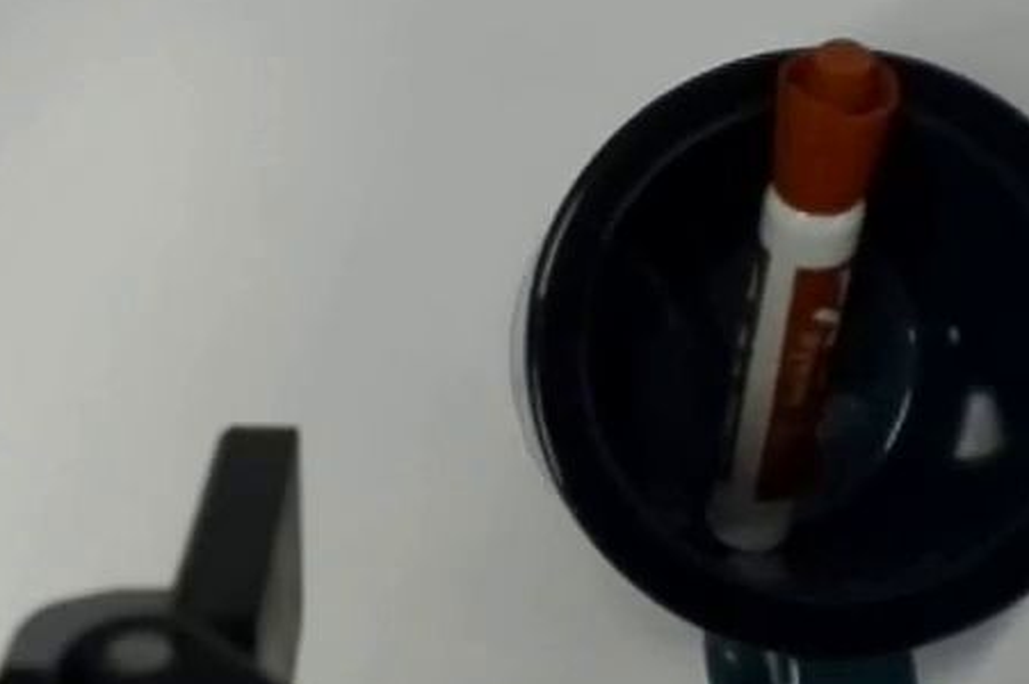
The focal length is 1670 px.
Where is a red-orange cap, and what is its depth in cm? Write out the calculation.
Location: (833, 85)
Opposite edges: (834, 214), (840, 41)
Apparent size = √((840 - 834)² + (214 - 41)²) = 173 px
True size ≈ 2.9 cm
Distance from the camera = focal length × true size / apparent size = 1670 × 2.9 / 173 = 28.0 cm
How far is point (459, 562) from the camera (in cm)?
36.9
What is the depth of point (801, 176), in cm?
27.4
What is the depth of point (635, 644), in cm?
37.0
